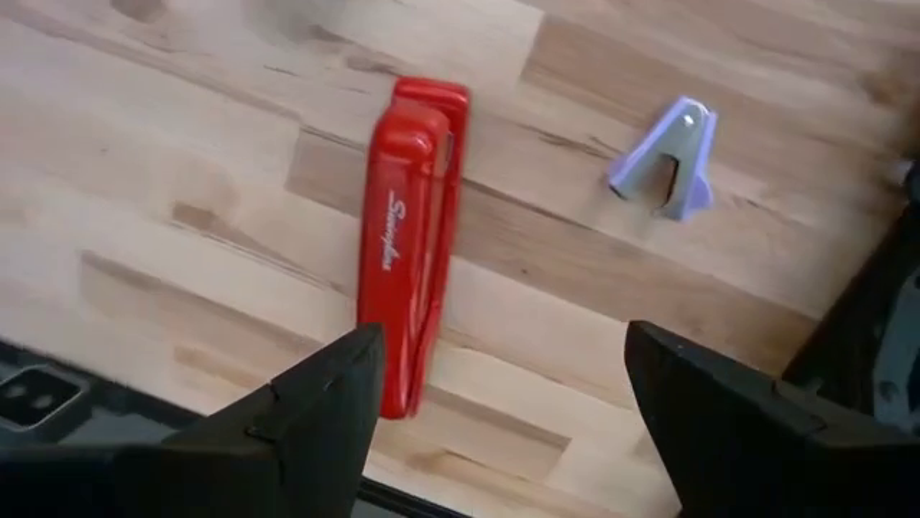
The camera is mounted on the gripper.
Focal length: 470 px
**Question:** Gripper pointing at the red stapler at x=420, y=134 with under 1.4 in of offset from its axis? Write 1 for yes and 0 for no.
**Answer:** 0

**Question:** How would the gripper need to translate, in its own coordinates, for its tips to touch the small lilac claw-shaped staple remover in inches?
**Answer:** right by 3.6, up by 1.3, forward by 5.3

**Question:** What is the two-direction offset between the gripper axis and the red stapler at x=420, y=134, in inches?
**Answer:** left by 1.2, up by 1.5

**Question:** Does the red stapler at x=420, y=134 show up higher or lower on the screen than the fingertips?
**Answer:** higher

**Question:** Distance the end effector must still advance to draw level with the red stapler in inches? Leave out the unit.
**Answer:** 4.0

